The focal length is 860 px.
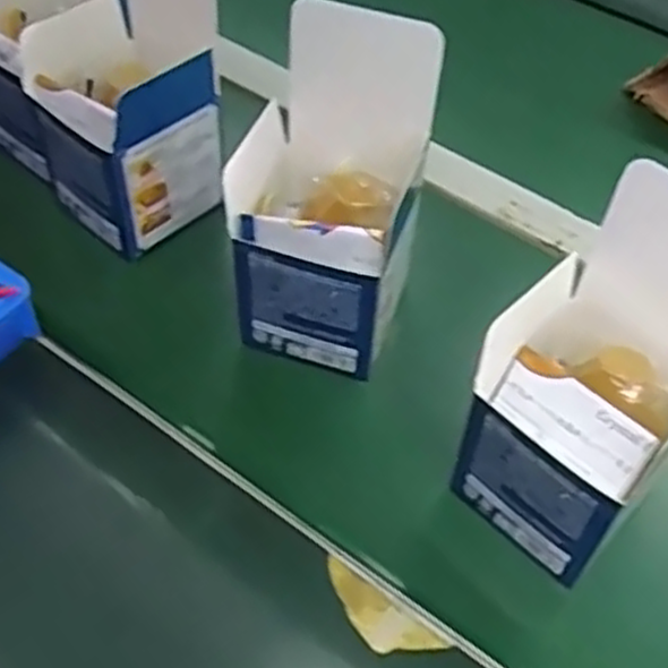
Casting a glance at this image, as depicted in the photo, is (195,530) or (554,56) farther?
(554,56)

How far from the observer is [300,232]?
44.2 centimetres

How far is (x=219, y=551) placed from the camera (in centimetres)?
42.6

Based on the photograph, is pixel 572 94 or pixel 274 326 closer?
pixel 274 326

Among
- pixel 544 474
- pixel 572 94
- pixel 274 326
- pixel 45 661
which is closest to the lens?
pixel 544 474

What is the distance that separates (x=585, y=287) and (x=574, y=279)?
10 millimetres

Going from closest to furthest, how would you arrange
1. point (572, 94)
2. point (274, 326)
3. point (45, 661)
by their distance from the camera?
1. point (45, 661)
2. point (274, 326)
3. point (572, 94)

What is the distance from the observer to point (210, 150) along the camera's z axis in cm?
54.3

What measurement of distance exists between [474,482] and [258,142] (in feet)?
0.69

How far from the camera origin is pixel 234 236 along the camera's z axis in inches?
17.66

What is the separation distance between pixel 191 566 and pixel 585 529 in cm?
18.7

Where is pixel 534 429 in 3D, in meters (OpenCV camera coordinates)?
(0.096, 0.045, 0.406)

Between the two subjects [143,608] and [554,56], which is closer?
[143,608]

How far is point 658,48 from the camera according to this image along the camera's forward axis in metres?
0.68

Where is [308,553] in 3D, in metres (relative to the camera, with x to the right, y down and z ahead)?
(-0.012, 0.108, 0.432)

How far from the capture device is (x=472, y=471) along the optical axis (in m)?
0.43

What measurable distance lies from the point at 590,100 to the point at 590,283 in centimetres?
32.8

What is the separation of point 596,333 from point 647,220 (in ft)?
0.27

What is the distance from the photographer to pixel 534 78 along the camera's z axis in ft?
2.24

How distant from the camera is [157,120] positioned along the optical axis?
49.4cm

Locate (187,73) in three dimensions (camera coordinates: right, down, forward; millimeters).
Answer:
(-85, -151, 491)

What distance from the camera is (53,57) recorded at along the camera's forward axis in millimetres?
513

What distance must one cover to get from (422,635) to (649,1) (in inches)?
31.50
